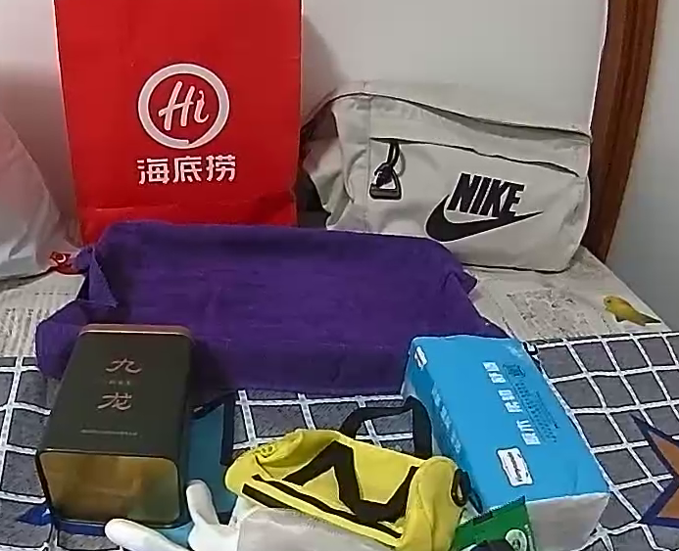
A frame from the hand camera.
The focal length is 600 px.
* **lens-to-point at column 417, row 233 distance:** 63 cm
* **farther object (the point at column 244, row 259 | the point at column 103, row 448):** the point at column 244, row 259
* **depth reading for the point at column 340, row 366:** 43 cm
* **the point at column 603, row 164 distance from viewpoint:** 86 cm
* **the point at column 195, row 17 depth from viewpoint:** 51 cm
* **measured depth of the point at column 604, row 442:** 43 cm
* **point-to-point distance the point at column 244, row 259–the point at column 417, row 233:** 18 cm
